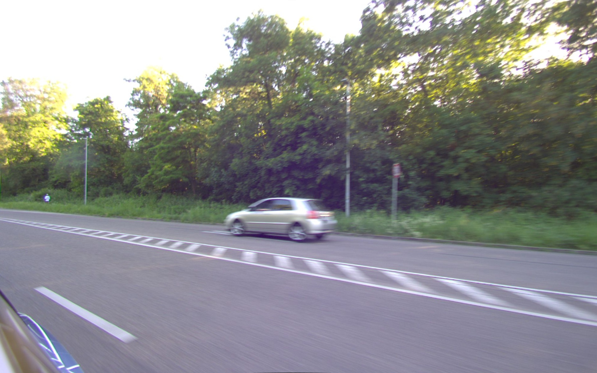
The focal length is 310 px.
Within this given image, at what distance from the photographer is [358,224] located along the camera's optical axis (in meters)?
10.2

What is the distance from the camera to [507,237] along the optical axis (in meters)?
10.5

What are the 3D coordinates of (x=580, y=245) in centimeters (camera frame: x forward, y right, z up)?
(948, 877, -177)

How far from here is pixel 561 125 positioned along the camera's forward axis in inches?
583

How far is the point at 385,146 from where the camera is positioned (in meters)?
20.5

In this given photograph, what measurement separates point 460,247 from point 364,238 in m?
3.35

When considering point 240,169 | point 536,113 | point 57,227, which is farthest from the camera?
point 240,169

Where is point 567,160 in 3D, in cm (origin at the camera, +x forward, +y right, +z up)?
(1455, 1285, 115)

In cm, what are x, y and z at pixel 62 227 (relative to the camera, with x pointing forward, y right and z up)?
(1364, -1019, -179)

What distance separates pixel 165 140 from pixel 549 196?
28138 millimetres

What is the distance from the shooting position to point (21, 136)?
5832 cm

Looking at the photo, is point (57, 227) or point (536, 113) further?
point (536, 113)

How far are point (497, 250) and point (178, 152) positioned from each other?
106 feet

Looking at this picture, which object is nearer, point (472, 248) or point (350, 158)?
point (472, 248)

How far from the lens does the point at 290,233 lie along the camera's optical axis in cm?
1012

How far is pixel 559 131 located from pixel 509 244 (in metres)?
7.77

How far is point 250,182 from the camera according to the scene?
2318 centimetres

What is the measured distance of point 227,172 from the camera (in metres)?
24.8

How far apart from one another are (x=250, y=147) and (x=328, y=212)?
15240 millimetres

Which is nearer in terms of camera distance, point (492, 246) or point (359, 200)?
point (492, 246)

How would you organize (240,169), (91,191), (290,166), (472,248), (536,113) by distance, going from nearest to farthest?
(472,248) → (536,113) → (290,166) → (240,169) → (91,191)

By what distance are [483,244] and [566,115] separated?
32.0 ft

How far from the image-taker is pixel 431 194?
18.8m
